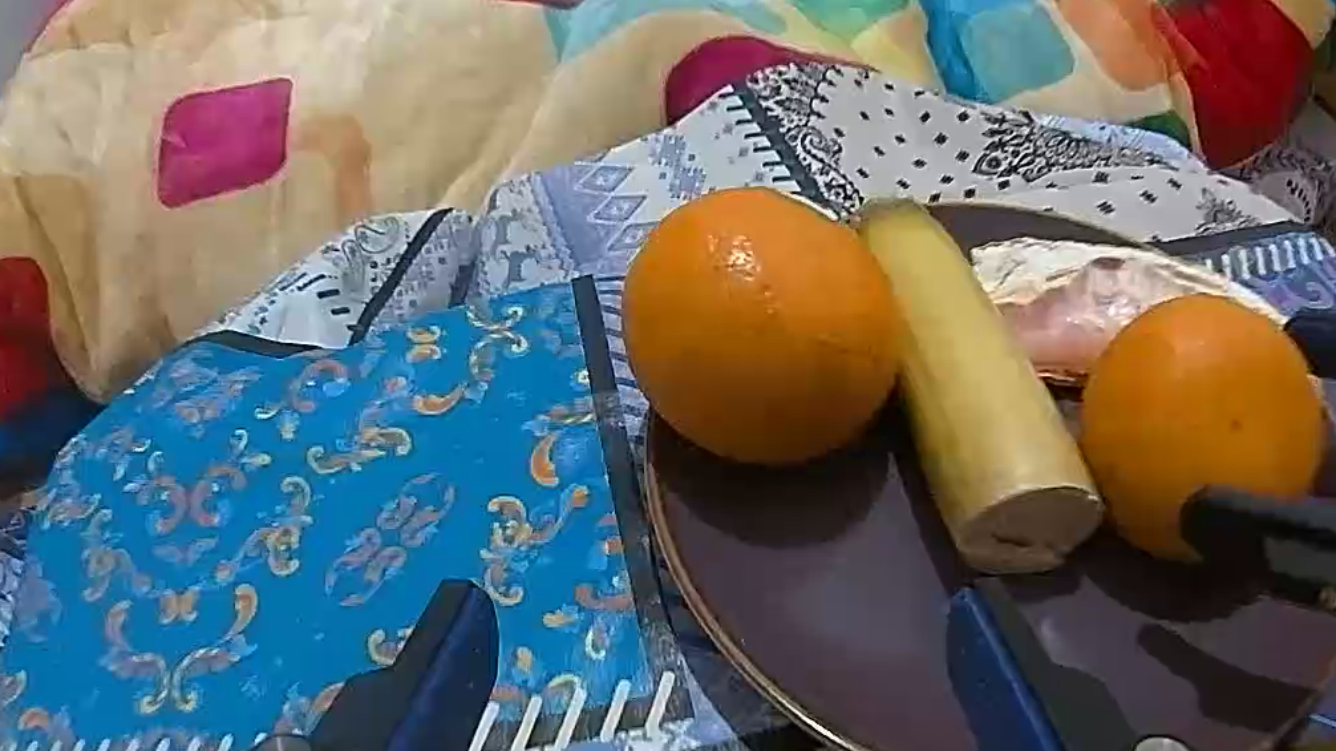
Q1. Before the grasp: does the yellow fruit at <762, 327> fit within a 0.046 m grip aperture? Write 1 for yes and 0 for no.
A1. 0

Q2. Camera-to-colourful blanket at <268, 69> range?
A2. approximately 0.424 m

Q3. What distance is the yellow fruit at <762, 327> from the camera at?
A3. approximately 0.166 m

